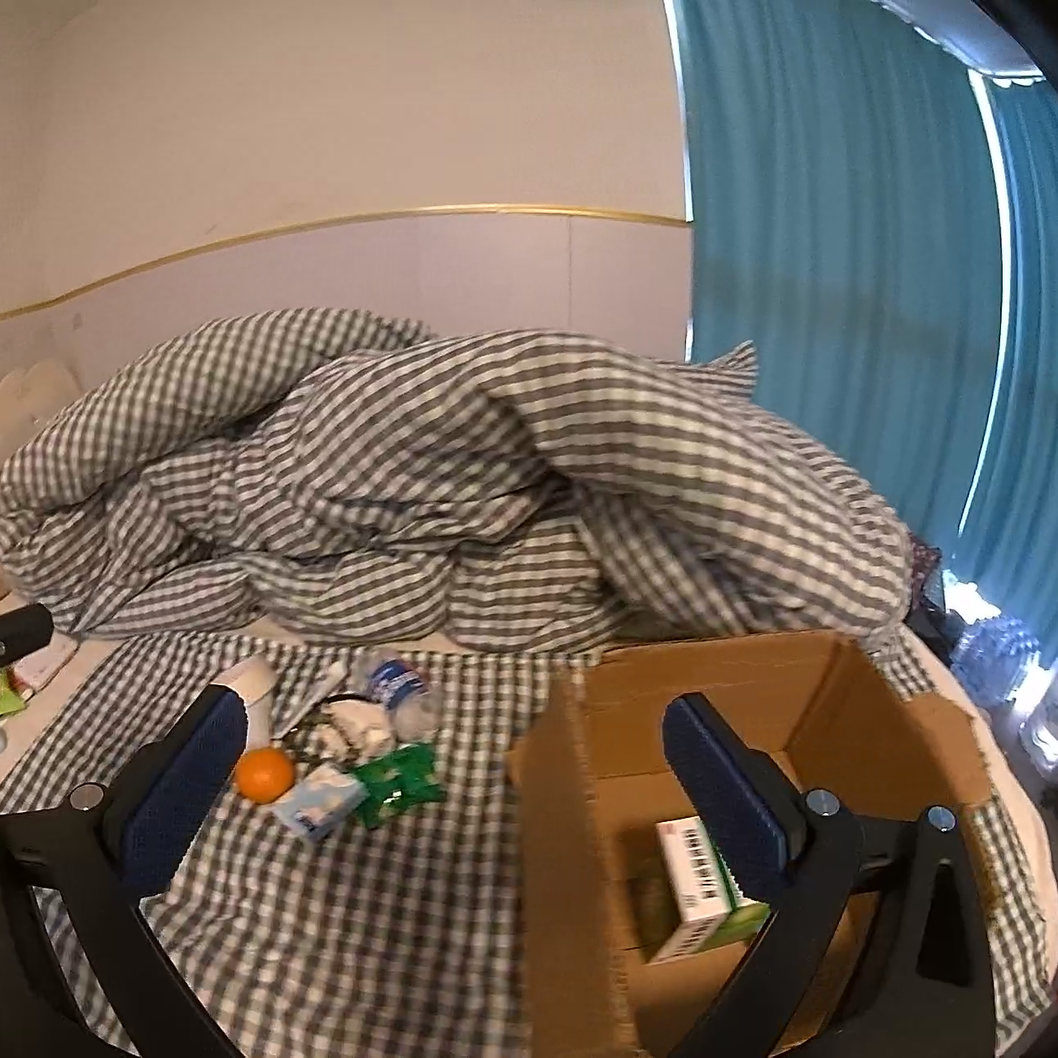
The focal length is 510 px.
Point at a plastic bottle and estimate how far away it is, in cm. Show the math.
Position in the image: (382, 674)
Opposite edges: (367, 652), (433, 734)
Apparent size = √((433 − 367)² + (734 − 652)²) = 105 px
True size ≈ 10.4 cm
Distance = focal length × true size ÷ apparent size = 510 × 10.4 ÷ 105 = 50.5 cm
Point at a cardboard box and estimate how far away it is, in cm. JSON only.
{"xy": [807, 699], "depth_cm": 34.7}
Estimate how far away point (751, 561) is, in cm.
33.6
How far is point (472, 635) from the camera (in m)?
0.563
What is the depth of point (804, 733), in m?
0.353
